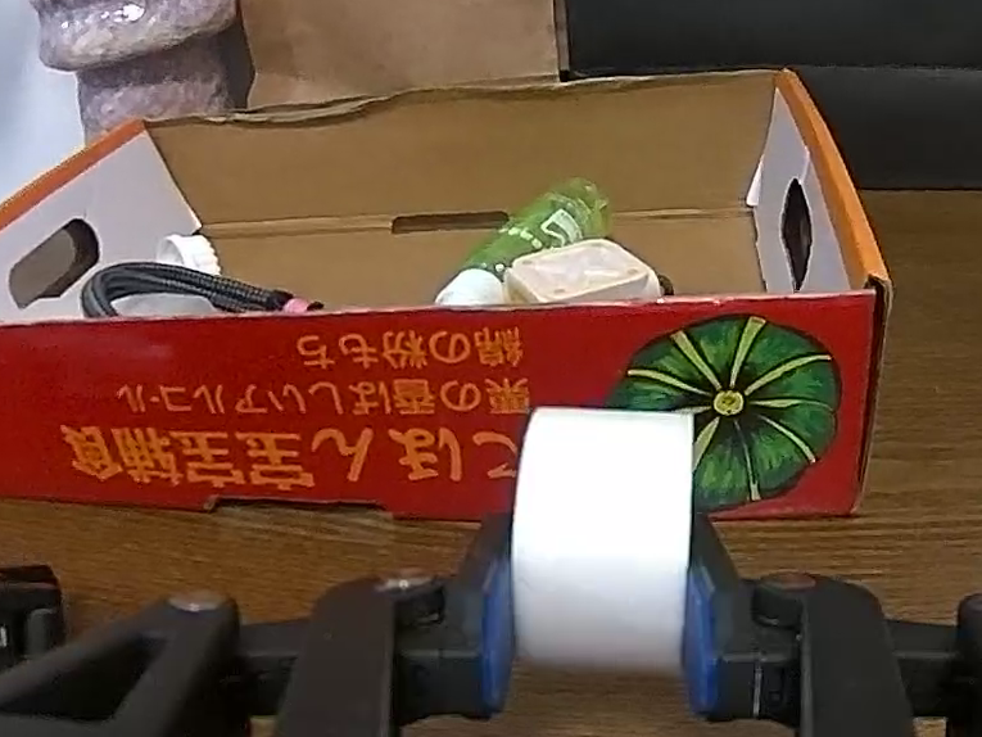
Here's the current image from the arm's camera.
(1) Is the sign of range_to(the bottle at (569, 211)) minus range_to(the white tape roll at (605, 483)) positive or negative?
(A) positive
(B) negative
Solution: A
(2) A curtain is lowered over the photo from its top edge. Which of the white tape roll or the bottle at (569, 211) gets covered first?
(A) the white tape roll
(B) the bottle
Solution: B
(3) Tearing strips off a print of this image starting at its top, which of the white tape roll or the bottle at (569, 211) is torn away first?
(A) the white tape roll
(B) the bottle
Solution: B
